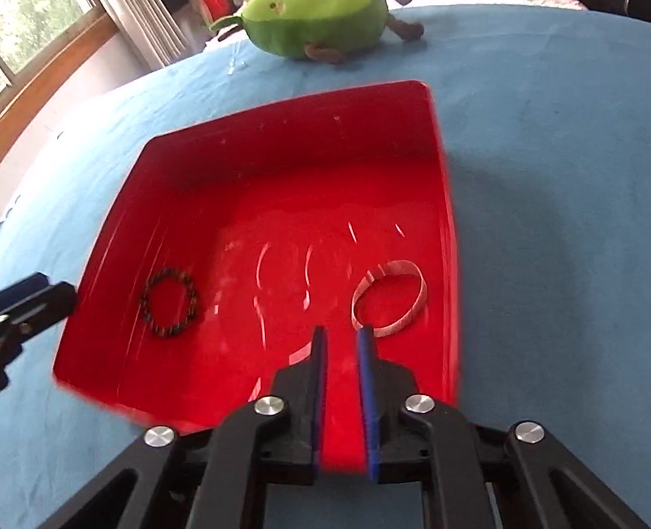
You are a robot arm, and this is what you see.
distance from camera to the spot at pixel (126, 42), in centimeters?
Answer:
Depth: 145.0 centimeters.
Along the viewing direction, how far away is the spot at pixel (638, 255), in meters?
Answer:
I'd say 0.173 meters.
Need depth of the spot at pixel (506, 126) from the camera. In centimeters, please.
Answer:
The spot at pixel (506, 126) sits about 25.6 centimeters away.
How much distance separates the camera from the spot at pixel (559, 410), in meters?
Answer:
Roughly 0.155 meters from the viewpoint.
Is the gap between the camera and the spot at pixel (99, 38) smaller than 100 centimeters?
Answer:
nope
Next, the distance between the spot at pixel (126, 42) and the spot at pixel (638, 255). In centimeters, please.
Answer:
About 216.9 centimeters, straight-line.
